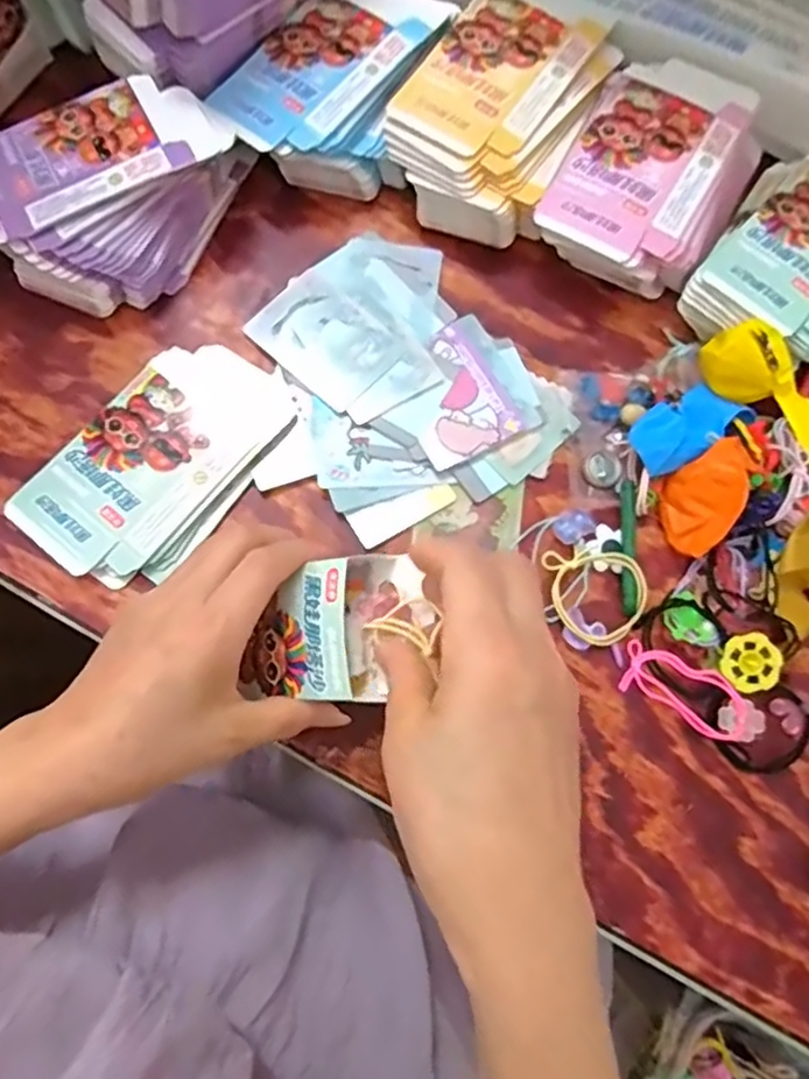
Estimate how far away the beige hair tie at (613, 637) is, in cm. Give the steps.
Opposite edges: (550, 594), (648, 594)
Physical size ≈ 5.6 cm
Size in the image = 648 - 550 = 98 px
Focal length ≈ 700 px
Distance from the camera = focal length * physical size / size in the image = 700 * 5.6 / 98 = 40.0 cm
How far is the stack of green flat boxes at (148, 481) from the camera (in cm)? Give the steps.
Opposite edges: (50, 558), (250, 365)
Physical size ≈ 16.4 cm
Size in the image = sqrt((250 - 50)^2 + (558 - 365)^2) = 278 px
Distance from the camera = focal length * physical size / size in the image = 700 * 16.4 / 278 = 41.3 cm
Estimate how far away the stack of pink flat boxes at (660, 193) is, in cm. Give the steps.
Opposite edges: (712, 72), (596, 277)
Physical size ≈ 15.1 cm
Size in the image = sqrt((712 - 596)^2 + (277 - 72)^2) = 236 px
Distance from the camera = focal length * physical size / size in the image = 700 * 15.1 / 236 = 44.8 cm
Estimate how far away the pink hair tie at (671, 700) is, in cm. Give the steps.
Opposite edges: (627, 655), (747, 721)
Physical size ≈ 7.7 cm
Size in the image = sqrt((747 - 627)^2 + (721 - 655)^2) = 137 px
Distance from the camera = focal length * physical size / size in the image = 700 * 7.7 / 137 = 39.3 cm
